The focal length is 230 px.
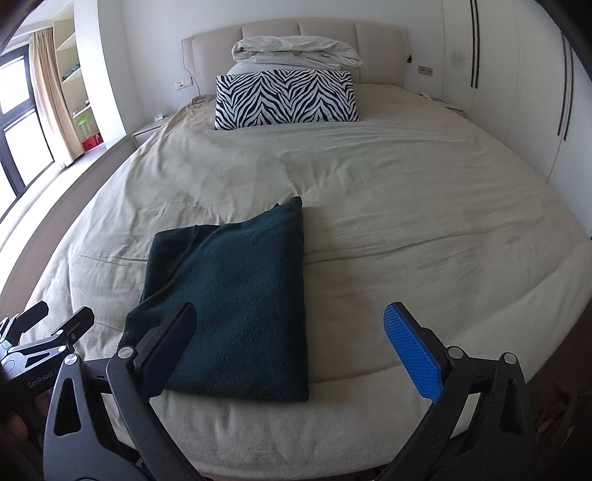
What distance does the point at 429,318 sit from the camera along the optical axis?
0.798 ft

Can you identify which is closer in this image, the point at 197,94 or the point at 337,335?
the point at 337,335

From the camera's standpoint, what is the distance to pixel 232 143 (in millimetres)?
671

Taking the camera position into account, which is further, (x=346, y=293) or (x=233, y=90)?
(x=233, y=90)

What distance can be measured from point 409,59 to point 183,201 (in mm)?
2053

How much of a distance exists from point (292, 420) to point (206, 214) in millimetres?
380

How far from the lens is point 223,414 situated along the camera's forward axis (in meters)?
0.19

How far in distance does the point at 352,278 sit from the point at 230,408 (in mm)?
225

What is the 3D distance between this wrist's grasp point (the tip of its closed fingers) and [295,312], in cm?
12.3

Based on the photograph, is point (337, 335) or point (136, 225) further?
point (136, 225)

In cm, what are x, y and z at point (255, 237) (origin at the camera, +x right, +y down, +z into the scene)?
(-5.0, -0.4, 32.4)

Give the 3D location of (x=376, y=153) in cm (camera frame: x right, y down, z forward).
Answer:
(22.2, -22.6, 53.8)

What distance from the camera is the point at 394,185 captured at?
439 mm

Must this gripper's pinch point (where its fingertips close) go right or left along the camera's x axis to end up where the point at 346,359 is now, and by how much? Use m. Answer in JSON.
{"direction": "right", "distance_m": 0.060}

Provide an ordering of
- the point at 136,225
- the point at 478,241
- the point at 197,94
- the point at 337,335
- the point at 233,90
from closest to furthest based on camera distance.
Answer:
the point at 337,335
the point at 478,241
the point at 136,225
the point at 233,90
the point at 197,94

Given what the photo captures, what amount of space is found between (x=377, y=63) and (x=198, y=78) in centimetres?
142.4

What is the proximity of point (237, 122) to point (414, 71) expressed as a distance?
1763 millimetres

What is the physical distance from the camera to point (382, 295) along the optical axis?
276 mm

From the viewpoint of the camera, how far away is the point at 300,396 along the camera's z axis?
18.8cm

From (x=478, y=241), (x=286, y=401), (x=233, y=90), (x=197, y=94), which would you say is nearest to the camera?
(x=286, y=401)

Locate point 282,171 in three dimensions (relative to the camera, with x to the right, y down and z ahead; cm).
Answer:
(-1.8, -15.7, 50.8)

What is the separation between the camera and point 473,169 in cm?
46.2

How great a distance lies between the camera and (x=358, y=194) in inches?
16.78

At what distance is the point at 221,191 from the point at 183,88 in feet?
5.89

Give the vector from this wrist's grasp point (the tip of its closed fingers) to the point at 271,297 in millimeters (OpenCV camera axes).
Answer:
(-23, 27, 125)

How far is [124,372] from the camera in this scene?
2.03 inches

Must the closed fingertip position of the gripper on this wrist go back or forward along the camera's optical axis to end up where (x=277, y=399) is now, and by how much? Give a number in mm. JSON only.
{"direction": "forward", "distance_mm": 60}
